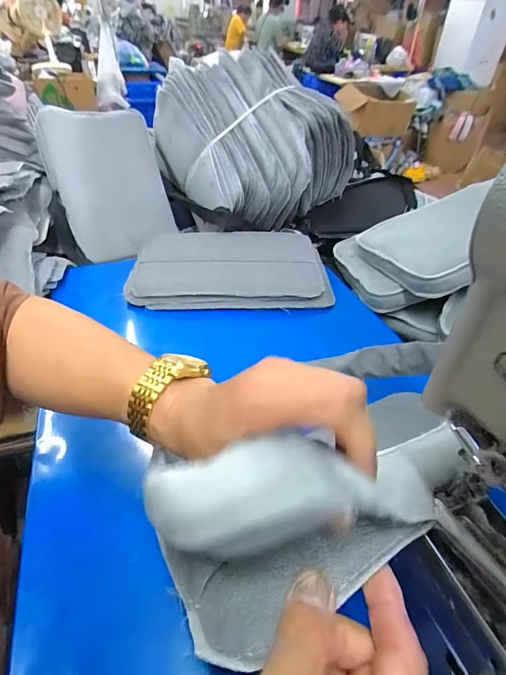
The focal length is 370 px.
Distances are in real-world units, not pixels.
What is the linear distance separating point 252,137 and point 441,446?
2.587 feet

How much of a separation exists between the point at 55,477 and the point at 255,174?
0.69 meters

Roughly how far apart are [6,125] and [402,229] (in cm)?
90.8

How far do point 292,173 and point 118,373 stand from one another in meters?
0.69

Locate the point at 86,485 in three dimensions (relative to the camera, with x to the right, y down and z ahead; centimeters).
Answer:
(-19.2, 17.0, 42.7)

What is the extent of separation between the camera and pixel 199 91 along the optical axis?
33.34 inches

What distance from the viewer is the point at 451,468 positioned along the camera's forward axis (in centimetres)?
22.3

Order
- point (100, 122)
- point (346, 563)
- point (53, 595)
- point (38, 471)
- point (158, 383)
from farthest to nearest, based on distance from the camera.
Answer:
point (100, 122), point (38, 471), point (53, 595), point (158, 383), point (346, 563)

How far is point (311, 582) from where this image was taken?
0.17 m

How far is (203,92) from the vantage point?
0.85 metres

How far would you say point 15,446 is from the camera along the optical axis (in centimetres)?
58.2

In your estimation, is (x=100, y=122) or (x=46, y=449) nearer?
(x=46, y=449)

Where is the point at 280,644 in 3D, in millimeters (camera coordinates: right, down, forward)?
(11, 126, 152)

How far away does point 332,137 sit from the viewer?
831 mm

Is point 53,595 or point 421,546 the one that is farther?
point 53,595

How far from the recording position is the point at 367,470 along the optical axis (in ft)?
0.59

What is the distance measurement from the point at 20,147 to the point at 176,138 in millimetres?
361

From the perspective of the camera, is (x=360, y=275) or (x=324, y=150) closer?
(x=360, y=275)

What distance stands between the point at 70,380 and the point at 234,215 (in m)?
0.65

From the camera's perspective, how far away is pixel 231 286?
67.1 centimetres

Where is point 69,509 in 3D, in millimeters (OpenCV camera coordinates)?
(-203, 189, 408)

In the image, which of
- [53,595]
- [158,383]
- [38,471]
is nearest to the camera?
[158,383]

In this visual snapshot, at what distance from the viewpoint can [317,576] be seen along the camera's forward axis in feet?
0.58
